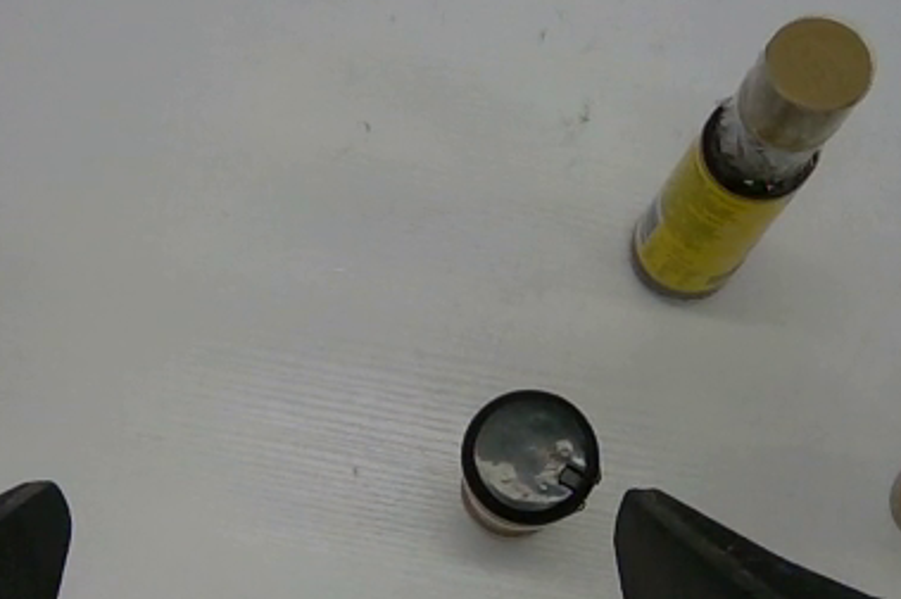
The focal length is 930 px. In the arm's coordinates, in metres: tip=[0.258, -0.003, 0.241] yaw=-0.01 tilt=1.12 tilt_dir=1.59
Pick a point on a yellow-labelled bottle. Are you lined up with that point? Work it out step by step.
Yellow-labelled bottle: at (752, 158)
Going straight down, the gripper lands at: (390, 579)
Gap right in the image ≈ 0.110 m
Gap up in the image ≈ 0.116 m
Image right, in the arm's axes = (cos(yaw), sin(yaw)) = (cos(-0.01), sin(-0.01)) = (1.000, -0.010)
Image up, in the arm's axes = (-sin(yaw), cos(yaw)) = (0.010, 1.000)
Move = gap right × image right + gap up × image up = 0.110 × (1.000, -0.010) + 0.116 × (0.010, 1.000) = (0.111, 0.115) m
Target = tip + move = (0.258, -0.003) + (0.111, 0.115) = (0.369, 0.112) m
Length of the move = √(0.111² + 0.115²) = 0.160 m
Lined up (within 0.02 m)? 0.160 ≥ 0.02, so no
